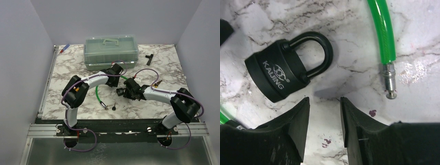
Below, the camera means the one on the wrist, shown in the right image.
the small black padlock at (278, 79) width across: 51 millimetres
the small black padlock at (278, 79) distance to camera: 132 millimetres
